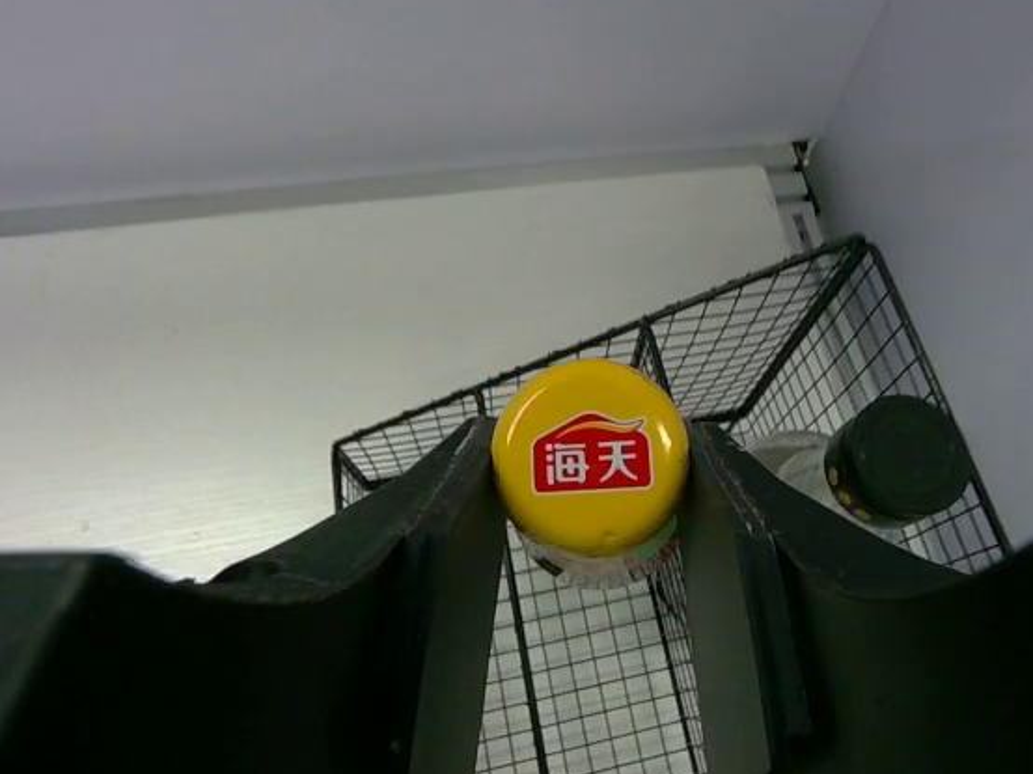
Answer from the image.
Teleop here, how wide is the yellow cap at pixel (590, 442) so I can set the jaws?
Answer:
2.9 cm
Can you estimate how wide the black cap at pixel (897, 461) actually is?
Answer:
3.4 cm
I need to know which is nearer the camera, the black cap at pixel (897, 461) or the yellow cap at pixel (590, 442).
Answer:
The yellow cap
